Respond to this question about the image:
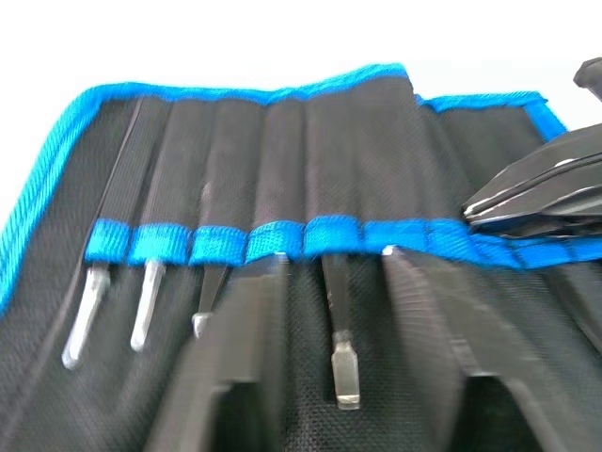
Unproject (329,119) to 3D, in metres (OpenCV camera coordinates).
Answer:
(0.011, -0.040, 0.139)

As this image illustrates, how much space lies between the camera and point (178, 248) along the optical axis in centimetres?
11.0

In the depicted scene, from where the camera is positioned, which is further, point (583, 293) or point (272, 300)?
point (583, 293)

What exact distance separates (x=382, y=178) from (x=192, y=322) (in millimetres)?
73

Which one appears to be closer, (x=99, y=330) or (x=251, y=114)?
(x=99, y=330)

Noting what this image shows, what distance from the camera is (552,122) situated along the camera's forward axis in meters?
0.150

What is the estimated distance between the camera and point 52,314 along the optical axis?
0.324 ft

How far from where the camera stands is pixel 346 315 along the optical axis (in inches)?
3.74

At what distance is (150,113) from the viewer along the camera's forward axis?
14.1cm

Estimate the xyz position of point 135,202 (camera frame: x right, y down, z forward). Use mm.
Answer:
(-54, -7, 120)

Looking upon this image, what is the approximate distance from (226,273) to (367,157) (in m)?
0.062

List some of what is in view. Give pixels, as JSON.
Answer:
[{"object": "blue band", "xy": [283, 240]}]

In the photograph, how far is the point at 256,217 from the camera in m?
0.116

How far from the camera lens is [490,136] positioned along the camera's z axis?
14.4cm

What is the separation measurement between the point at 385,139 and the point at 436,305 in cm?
7.7

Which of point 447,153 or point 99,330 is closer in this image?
point 99,330

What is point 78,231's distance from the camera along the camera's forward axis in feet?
0.367

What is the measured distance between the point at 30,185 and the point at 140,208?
0.035 metres
